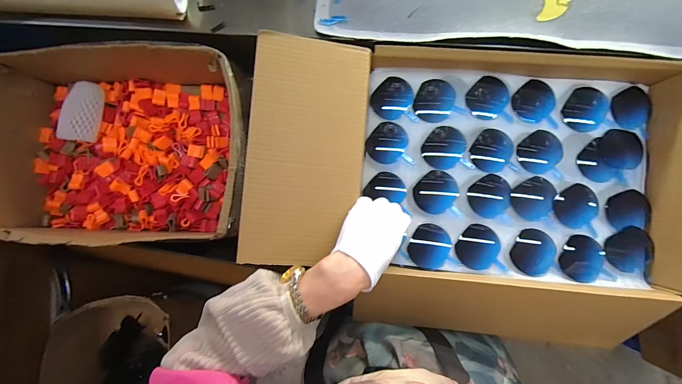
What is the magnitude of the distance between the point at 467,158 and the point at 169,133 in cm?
50.7

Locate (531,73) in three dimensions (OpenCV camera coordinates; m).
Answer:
(0.278, -0.172, 0.433)

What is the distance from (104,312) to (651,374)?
1.871 meters

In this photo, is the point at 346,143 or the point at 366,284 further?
the point at 346,143

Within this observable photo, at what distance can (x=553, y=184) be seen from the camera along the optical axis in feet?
1.394

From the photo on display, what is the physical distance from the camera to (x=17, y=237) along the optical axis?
44.7 centimetres

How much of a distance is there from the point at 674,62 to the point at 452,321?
1.569 ft

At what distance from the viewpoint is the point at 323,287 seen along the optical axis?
12.42 inches

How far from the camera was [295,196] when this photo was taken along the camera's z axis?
39.2 centimetres

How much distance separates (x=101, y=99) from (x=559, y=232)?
0.784m

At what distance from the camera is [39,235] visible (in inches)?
18.12

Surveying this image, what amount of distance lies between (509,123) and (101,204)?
0.680m

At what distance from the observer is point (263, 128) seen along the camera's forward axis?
0.367 m

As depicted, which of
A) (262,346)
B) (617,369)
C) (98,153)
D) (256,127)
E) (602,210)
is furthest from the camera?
(617,369)

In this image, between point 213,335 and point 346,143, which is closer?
point 213,335

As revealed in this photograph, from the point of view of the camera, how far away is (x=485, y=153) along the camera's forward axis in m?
0.515

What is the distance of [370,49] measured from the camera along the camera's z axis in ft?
1.341

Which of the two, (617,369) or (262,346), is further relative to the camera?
(617,369)

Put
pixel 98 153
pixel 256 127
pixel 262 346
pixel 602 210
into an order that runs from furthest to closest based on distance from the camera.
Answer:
1. pixel 98 153
2. pixel 602 210
3. pixel 256 127
4. pixel 262 346

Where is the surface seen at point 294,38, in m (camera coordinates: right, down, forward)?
(-0.060, -0.198, 0.386)

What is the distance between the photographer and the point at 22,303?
64.2 cm

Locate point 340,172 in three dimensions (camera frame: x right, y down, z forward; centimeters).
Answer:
(0.0, -2.6, 39.3)

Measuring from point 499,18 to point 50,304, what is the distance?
1075 millimetres
